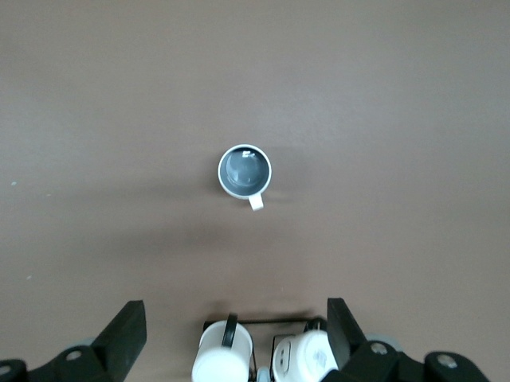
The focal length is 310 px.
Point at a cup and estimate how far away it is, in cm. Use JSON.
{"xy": [225, 349], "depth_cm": 47.1}
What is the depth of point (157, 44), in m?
0.537
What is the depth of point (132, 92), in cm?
54.9
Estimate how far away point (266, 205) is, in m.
0.581
